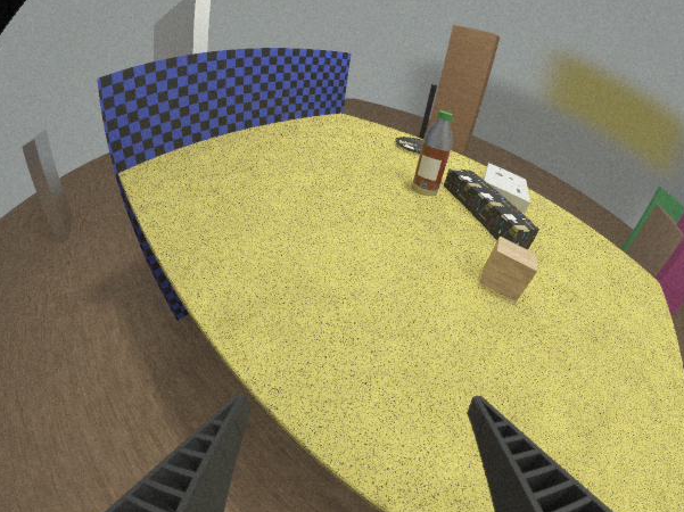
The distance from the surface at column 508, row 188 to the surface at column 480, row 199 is 19 cm.
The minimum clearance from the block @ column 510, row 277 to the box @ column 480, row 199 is 8 cm.
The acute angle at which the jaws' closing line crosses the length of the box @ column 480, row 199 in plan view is 73°.
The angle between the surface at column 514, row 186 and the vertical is 89°.
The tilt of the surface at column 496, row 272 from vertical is 0°.
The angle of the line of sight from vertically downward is 50°.
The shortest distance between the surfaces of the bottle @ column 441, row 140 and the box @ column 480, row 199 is 4 cm.
